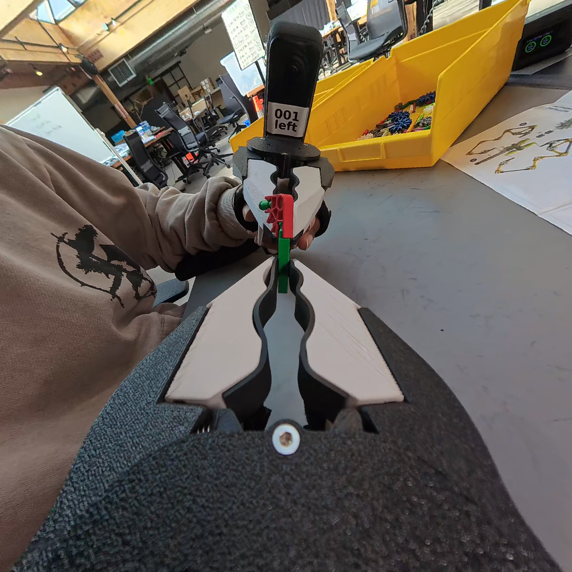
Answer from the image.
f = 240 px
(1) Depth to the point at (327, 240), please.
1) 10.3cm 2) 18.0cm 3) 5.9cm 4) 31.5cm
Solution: 4)
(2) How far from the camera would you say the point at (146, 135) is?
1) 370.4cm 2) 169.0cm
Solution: 1)
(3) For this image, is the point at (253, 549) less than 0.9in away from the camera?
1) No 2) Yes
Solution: 1)
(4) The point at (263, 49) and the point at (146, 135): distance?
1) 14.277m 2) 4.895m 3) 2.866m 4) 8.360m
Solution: 3)
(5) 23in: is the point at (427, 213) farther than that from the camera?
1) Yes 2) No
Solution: 2)
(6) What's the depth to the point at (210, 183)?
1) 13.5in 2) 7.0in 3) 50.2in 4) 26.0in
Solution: 1)
